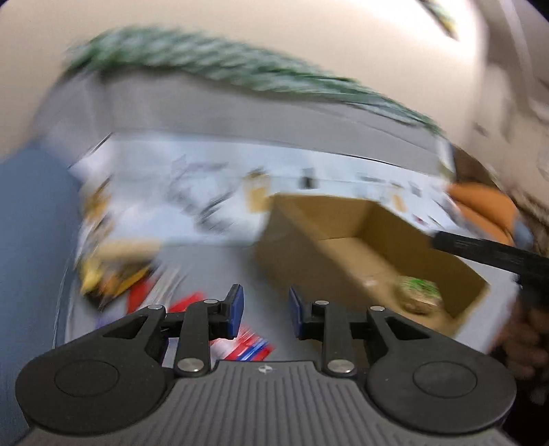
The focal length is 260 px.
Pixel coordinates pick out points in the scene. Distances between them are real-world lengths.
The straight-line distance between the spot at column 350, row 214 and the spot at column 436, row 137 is 1076 millimetres.
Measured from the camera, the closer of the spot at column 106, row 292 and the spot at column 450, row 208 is the spot at column 106, row 292.
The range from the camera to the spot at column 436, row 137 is 1132 millimetres.
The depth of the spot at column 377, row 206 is 549 millimetres.
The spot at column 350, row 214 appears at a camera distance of 552 millimetres.
